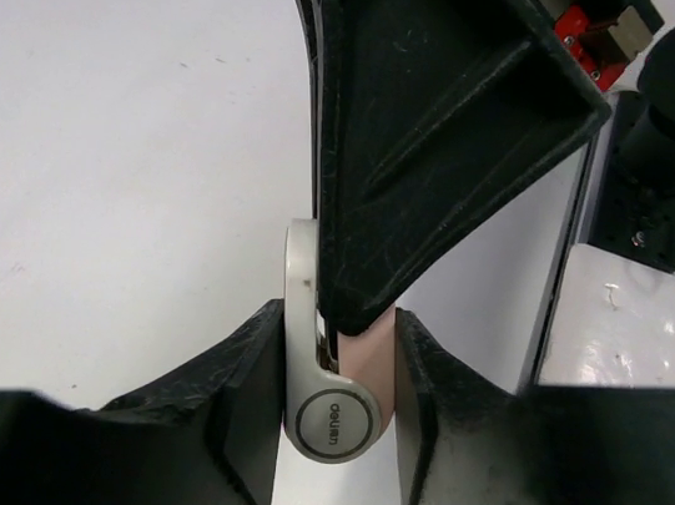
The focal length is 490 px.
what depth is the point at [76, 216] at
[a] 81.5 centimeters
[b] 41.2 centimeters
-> [b] 41.2 centimeters
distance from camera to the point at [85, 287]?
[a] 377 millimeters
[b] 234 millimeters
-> [a] 377 millimeters
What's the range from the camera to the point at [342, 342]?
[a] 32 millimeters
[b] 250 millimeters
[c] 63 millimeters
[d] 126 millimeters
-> [d] 126 millimeters
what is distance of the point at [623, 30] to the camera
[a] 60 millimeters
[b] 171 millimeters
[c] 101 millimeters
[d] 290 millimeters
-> [c] 101 millimeters
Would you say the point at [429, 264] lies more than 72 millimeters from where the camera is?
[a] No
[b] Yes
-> [b] Yes
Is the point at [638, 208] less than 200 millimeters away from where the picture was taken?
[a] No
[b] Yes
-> [a] No
